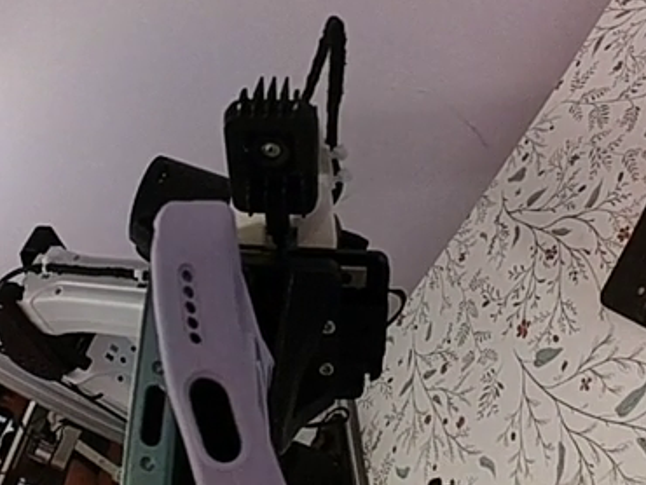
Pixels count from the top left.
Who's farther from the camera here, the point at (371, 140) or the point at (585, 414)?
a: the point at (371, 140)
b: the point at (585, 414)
a
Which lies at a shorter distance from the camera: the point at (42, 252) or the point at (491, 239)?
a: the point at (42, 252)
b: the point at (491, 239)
a
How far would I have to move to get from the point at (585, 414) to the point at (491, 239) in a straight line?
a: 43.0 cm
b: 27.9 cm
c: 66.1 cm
b
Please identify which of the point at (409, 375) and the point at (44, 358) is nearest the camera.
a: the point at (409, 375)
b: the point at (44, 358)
b
